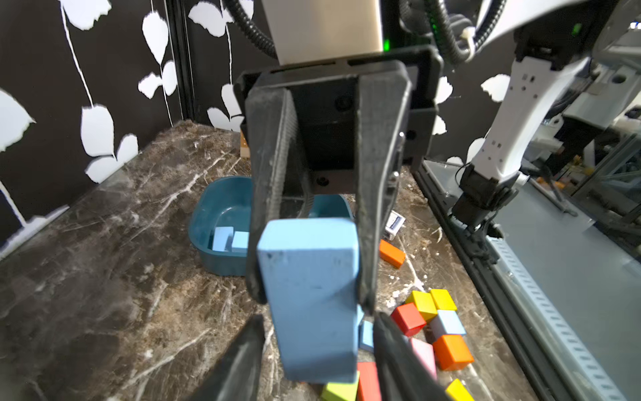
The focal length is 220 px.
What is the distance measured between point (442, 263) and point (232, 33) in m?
0.724

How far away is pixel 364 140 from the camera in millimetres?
81

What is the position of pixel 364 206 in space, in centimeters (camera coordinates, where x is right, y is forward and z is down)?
(1.6, 7.2, 0.4)

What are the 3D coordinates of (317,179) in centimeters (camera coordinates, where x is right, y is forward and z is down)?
(0.1, 13.8, -0.9)

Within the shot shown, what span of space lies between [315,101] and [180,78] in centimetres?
71.6

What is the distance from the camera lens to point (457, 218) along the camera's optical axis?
1.677 feet

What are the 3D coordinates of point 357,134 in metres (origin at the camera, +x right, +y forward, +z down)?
(0.016, 0.082, -0.021)

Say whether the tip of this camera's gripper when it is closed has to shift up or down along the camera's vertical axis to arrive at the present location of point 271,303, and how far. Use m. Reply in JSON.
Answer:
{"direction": "up", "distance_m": 0.018}

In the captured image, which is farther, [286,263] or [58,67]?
[58,67]

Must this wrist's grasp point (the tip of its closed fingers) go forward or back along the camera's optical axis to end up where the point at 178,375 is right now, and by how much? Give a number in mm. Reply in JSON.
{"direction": "forward", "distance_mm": 142}

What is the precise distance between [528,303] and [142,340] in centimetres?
59.2

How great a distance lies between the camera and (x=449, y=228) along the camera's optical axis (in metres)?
0.507

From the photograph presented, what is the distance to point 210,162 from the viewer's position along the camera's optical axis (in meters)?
0.531

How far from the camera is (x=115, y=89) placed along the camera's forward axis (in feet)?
1.456

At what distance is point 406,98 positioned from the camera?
0.277 ft

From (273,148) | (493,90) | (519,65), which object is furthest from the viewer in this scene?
(493,90)

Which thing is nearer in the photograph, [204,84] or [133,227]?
[133,227]

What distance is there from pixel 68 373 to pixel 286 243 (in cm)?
32.1

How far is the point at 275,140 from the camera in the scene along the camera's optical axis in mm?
90

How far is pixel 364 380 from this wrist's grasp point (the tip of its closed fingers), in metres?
0.223

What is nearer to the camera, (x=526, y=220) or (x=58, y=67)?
(x=58, y=67)

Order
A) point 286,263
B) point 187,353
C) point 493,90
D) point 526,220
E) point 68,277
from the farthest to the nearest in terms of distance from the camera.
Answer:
point 493,90 > point 526,220 > point 68,277 > point 187,353 > point 286,263

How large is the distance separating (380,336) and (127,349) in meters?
0.298

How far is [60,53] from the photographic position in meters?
0.340

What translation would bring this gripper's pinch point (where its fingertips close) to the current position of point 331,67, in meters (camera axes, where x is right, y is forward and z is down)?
(0.007, 0.008, -0.105)

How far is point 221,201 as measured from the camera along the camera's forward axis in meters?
0.405

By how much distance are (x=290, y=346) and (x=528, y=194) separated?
3.221 feet
